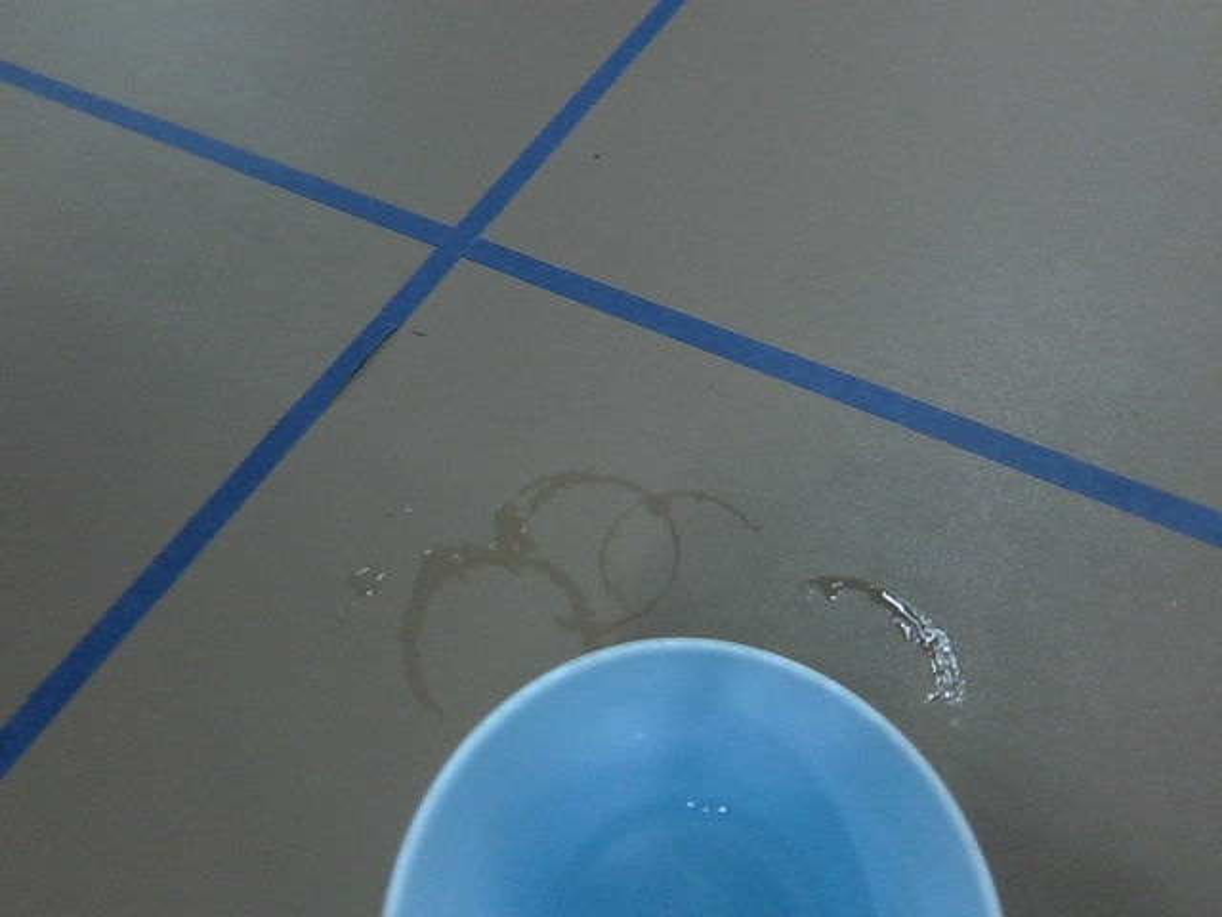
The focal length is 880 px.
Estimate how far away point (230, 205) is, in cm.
31.1
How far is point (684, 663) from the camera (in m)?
0.134
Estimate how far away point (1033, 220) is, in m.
0.278
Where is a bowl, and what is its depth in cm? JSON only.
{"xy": [707, 778], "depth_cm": 16.5}
